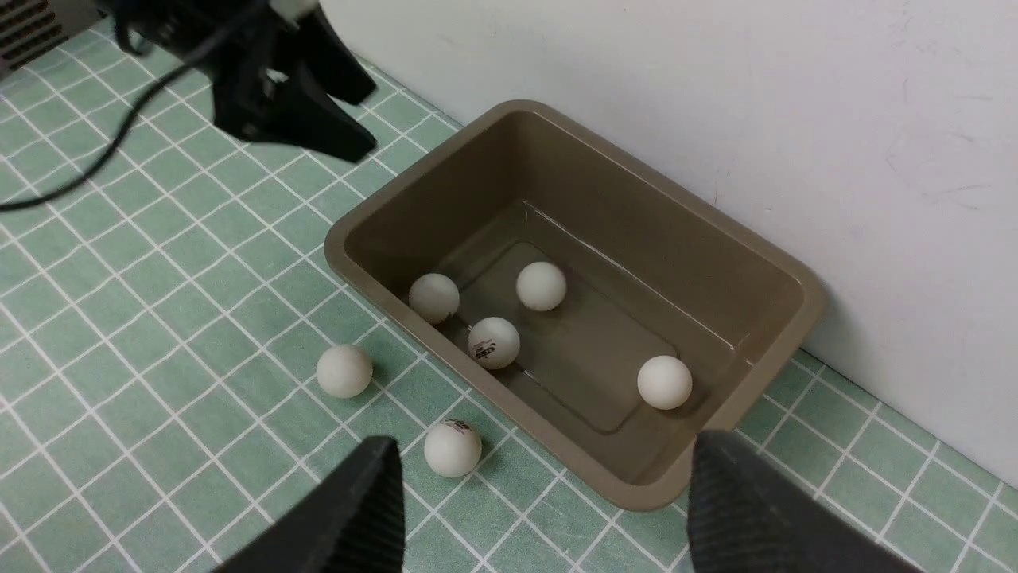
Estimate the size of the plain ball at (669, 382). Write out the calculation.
Real size ≈ 3.9 cm
Endpoints: (638, 382), (692, 382)
Apparent size = 692 - 638 = 54 px
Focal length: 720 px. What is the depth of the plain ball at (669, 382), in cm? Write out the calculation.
Depth = focal length · real size / apparent size = 720 · 3.9 / 54 = 52.0 cm
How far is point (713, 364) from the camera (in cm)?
57.2
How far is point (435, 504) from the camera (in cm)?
50.3
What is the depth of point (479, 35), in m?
0.61
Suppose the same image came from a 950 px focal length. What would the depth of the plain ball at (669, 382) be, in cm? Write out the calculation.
Depth = focal length · real size / apparent size = 950 · 3.9 / 54 = 68.6 cm
